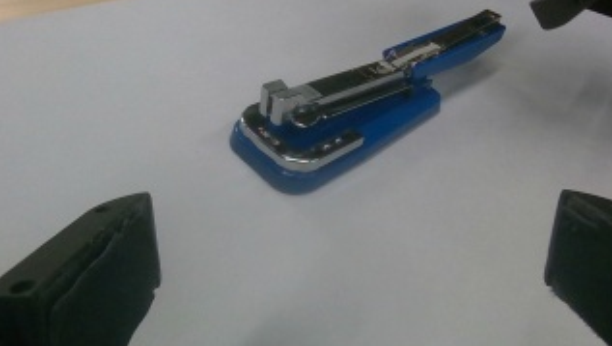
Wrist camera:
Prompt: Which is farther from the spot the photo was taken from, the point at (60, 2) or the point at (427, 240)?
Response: The point at (60, 2).

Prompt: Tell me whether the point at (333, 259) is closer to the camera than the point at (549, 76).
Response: Yes.

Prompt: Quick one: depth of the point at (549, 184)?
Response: Around 235 mm.

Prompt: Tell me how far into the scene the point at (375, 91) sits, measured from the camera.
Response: Around 235 mm.

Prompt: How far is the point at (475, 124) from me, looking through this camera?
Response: Around 268 mm.

